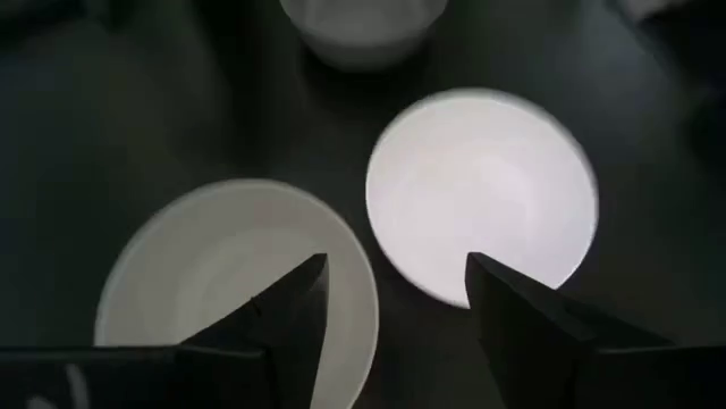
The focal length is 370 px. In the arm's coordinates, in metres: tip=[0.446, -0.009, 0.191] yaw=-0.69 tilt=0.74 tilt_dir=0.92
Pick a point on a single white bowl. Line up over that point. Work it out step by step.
Single white bowl: pixel (482, 194)
Going straight down, the gripper lands at: (390, 325)
Error right in the picture ≈ 0.080 m
Error up in the picture ≈ 0.104 m
Picture right, in the arm's axes = (cos(yaw), sin(yaw)) = (cos(-0.69), sin(-0.69)) = (0.771, -0.637)
Picture up, in the arm's axes = (-sin(yaw), cos(yaw)) = (0.637, 0.771)
Move = error right × picture right + error up × picture up = 0.080 × (0.771, -0.637) + 0.104 × (0.637, 0.771) = (0.128, 0.029) m
New position = tip + move = (0.446, -0.009) + (0.128, 0.029) = (0.574, 0.020) m
Length of the move = √(0.128² + 0.029²) = 0.131 m
Lined up to begin with (within 0.02 m)? 0.131 ≥ 0.02, so no
